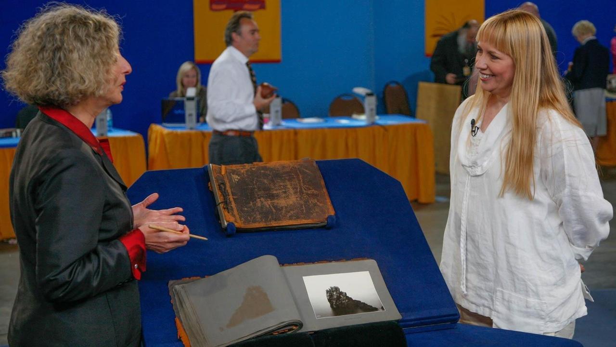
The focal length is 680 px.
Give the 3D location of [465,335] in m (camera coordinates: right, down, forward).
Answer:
(0.35, 0.36, 1.52)

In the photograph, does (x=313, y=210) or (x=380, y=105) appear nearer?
(x=313, y=210)

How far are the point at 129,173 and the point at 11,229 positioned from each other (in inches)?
35.6

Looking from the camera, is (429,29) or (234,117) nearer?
(234,117)

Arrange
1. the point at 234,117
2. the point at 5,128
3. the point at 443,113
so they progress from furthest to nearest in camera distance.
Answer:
the point at 443,113, the point at 5,128, the point at 234,117

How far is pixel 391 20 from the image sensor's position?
7.69m

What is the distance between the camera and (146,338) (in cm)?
141

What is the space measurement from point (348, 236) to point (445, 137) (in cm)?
541

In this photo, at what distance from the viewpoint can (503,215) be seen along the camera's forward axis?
5.45 ft

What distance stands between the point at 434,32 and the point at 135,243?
7.04 metres

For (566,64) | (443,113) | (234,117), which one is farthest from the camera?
(566,64)

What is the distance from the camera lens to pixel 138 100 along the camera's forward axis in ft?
21.4

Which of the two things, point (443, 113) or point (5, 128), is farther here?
point (443, 113)

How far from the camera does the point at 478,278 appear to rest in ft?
5.76

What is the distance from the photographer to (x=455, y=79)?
698cm

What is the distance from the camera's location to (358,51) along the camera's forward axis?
7309 millimetres

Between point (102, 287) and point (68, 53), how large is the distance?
1.46 ft

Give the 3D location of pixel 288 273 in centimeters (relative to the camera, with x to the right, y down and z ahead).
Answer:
(-5, 23, 155)

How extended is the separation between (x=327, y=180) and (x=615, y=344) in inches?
74.4

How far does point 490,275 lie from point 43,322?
1058mm

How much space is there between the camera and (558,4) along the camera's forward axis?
849cm

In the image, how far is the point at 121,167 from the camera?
199 inches

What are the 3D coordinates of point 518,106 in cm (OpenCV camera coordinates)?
(51, -16, 164)
